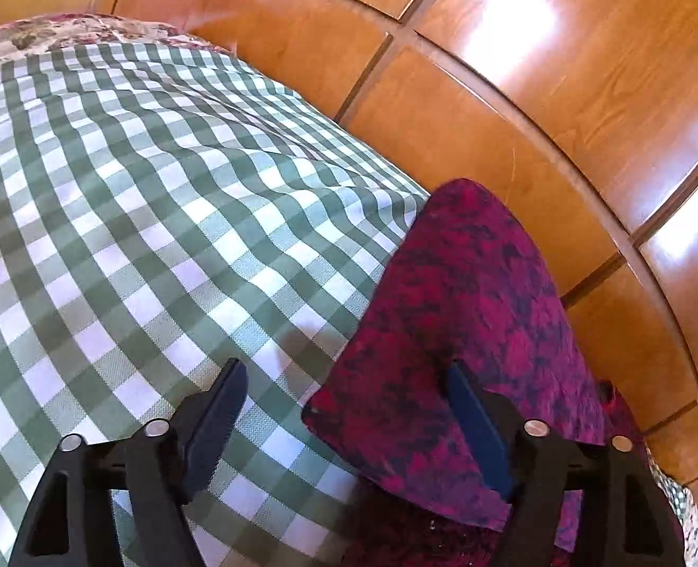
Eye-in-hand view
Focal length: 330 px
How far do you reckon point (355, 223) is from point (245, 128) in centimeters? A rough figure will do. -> 11
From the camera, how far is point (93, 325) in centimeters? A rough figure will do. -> 10
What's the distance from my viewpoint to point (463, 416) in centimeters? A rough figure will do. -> 10
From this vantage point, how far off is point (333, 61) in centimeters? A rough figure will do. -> 33
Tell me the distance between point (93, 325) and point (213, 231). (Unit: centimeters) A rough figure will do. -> 8
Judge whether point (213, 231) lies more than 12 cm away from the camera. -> Yes.
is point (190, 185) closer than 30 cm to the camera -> Yes.
